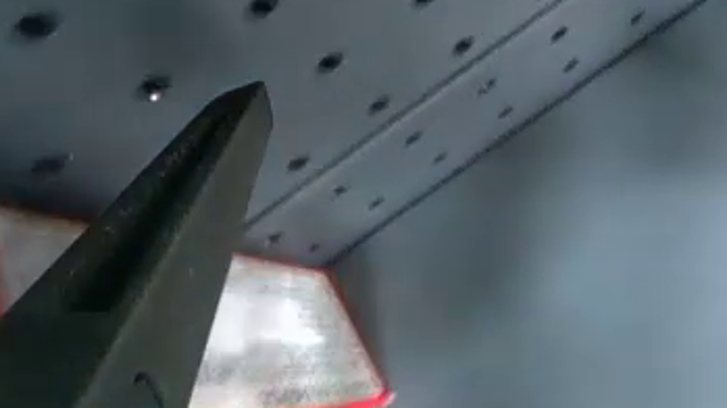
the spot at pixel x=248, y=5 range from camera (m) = 0.121
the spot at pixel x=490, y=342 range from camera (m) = 0.206
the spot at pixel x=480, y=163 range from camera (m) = 0.217
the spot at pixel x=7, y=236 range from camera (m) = 0.120
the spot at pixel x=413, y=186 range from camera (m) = 0.214
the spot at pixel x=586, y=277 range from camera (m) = 0.198
